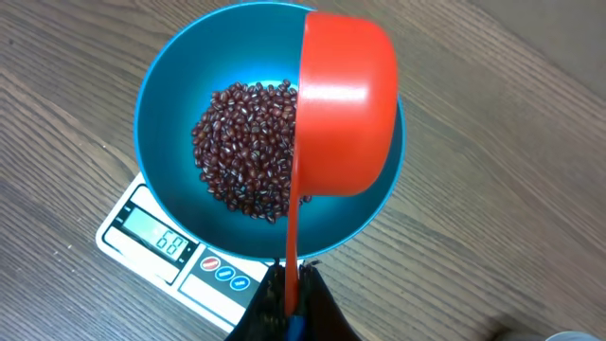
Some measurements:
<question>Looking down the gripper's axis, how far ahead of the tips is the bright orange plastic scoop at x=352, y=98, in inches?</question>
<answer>approx. 0.9 inches</answer>
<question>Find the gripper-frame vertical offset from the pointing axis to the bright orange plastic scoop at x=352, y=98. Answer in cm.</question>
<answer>up by 5.2 centimetres</answer>
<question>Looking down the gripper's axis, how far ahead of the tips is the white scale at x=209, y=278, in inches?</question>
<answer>approx. 4.5 inches</answer>
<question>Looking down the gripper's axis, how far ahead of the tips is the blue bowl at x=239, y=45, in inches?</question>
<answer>approx. 6.6 inches</answer>
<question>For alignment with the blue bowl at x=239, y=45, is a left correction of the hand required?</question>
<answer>yes</answer>
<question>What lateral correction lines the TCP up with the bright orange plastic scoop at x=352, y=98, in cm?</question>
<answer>right by 1.6 centimetres</answer>
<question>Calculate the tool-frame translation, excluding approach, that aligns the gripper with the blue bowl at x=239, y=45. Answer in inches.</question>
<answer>left by 1.8 inches, then up by 2.4 inches</answer>
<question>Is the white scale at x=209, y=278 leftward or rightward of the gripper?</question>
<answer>left</answer>
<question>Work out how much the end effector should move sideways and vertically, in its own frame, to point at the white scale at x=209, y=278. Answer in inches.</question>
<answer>left by 2.9 inches, then down by 4.3 inches</answer>
